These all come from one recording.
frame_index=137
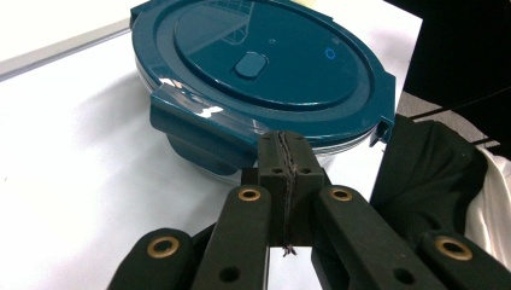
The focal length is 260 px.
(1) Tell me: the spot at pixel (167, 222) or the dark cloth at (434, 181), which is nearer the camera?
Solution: the spot at pixel (167, 222)
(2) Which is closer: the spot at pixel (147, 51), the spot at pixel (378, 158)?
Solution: the spot at pixel (147, 51)
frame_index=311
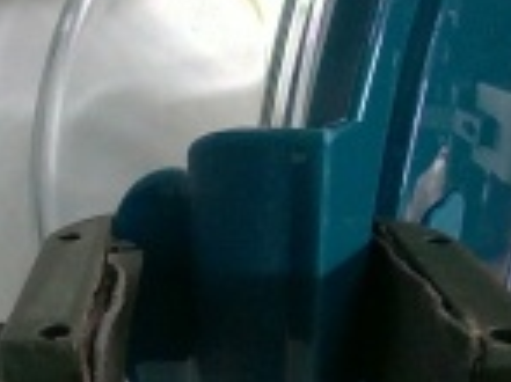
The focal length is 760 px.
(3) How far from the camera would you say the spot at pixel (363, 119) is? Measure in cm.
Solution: 10.0 centimetres
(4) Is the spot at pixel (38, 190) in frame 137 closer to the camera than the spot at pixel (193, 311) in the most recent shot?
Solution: no
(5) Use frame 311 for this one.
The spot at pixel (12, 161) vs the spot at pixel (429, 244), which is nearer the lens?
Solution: the spot at pixel (429, 244)
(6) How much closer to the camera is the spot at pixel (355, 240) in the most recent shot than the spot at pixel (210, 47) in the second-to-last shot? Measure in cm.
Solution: 2.5 centimetres
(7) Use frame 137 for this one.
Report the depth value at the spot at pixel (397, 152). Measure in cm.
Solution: 31.2 centimetres
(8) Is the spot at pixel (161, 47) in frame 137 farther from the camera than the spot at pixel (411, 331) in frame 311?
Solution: yes
